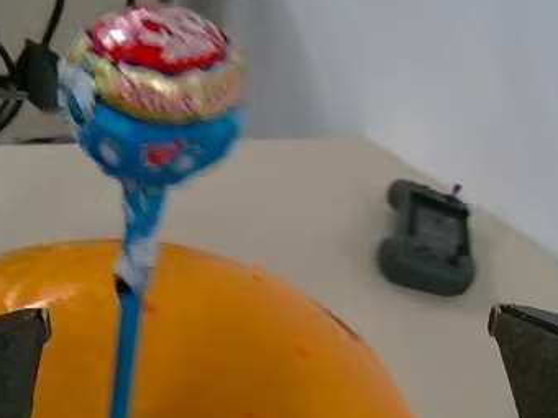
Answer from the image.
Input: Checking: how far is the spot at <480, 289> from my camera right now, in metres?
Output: Roughly 0.619 metres.
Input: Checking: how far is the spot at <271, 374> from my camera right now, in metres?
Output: Roughly 0.144 metres.
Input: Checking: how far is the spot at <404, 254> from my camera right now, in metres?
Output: Roughly 0.577 metres.
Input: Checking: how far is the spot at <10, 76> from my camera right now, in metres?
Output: Roughly 0.310 metres.
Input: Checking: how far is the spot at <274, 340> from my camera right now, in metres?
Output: Roughly 0.156 metres.
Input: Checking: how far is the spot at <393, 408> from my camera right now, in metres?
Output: Roughly 0.168 metres.
